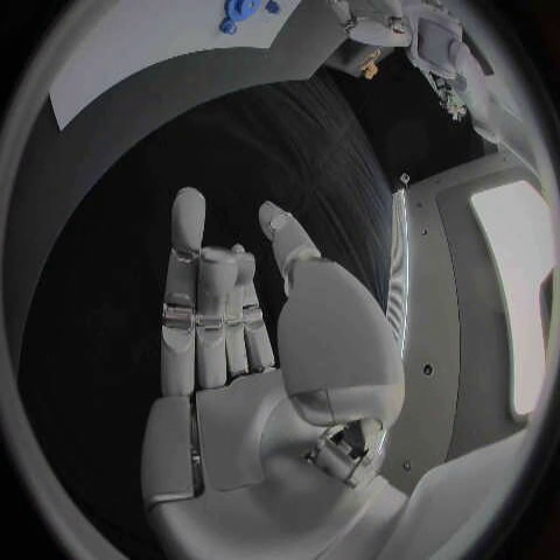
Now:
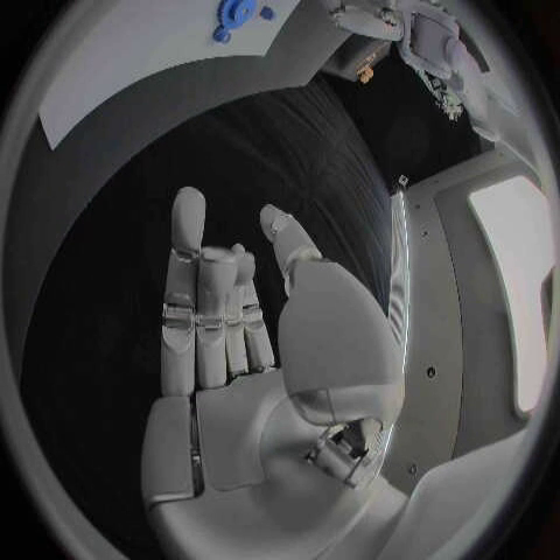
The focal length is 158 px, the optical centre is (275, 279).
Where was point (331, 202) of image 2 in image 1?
[333, 197]
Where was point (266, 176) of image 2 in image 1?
[268, 169]
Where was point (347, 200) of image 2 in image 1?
[348, 195]
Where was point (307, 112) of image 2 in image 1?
[310, 106]
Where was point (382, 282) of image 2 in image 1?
[381, 280]
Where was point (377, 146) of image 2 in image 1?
[379, 143]
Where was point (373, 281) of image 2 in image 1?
[373, 278]
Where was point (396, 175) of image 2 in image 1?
[398, 173]
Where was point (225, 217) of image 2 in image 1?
[227, 208]
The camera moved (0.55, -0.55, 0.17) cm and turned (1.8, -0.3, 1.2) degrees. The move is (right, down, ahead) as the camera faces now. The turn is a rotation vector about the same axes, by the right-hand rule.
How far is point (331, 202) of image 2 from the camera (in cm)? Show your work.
Same point in image 1: (333, 197)
Lens distortion: too large to triangulate
Estimated depth: about 101.6 cm
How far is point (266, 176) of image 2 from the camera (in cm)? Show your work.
Same point in image 1: (268, 169)
Lens distortion: too large to triangulate
Estimated depth: about 74.8 cm
